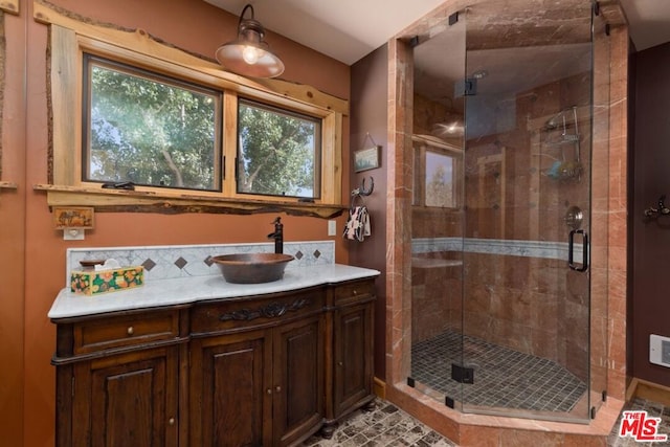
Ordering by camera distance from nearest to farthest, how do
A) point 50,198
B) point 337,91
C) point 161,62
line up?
point 50,198 < point 161,62 < point 337,91

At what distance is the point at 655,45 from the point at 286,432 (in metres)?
3.59

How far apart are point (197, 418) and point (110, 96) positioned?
5.51ft

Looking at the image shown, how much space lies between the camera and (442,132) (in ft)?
10.1

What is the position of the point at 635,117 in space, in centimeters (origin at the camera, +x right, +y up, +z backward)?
(228, 80, -223)

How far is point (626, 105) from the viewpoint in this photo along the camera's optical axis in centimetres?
195

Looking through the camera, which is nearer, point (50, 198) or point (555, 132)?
point (50, 198)

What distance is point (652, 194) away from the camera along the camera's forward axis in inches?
85.0

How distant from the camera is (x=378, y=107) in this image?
7.47 feet

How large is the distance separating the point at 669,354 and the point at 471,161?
203 cm

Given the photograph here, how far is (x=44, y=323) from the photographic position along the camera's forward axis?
1370mm

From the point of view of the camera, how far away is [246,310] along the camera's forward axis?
1.38 metres

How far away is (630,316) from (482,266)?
42.8 inches

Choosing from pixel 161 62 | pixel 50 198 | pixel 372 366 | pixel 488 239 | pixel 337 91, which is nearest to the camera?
pixel 50 198

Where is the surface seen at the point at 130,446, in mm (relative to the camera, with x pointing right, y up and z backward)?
(-771, -840, -1107)

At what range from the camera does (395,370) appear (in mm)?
2105

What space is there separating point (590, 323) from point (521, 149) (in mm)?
1596

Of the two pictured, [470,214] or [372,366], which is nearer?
[372,366]

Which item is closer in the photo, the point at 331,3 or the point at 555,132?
the point at 331,3

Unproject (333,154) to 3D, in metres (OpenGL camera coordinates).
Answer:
(-0.01, 0.57, -2.42)

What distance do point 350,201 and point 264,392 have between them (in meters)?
1.54

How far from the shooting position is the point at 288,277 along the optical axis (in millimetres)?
1736

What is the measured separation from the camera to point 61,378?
100cm
